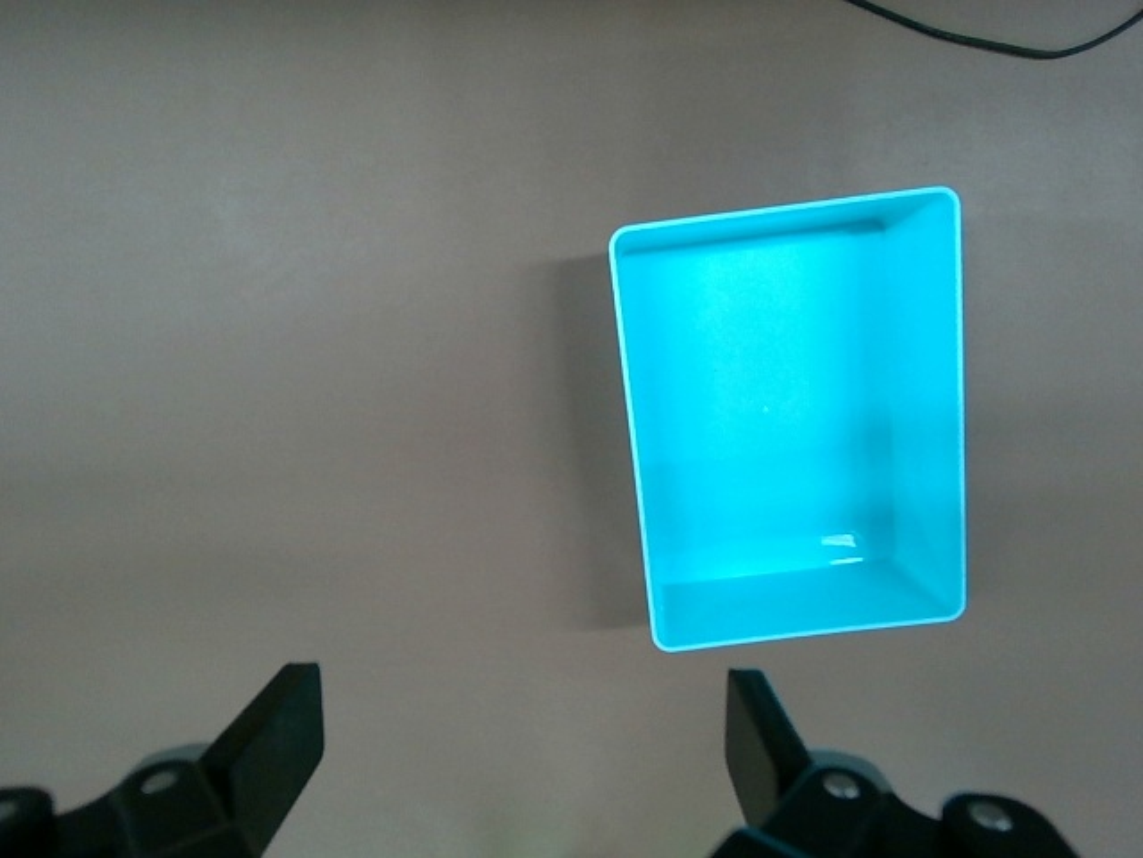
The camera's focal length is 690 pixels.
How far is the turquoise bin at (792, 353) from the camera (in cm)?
53.1
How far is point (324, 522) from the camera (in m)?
0.63
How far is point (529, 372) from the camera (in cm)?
59.7
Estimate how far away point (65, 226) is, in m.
0.58
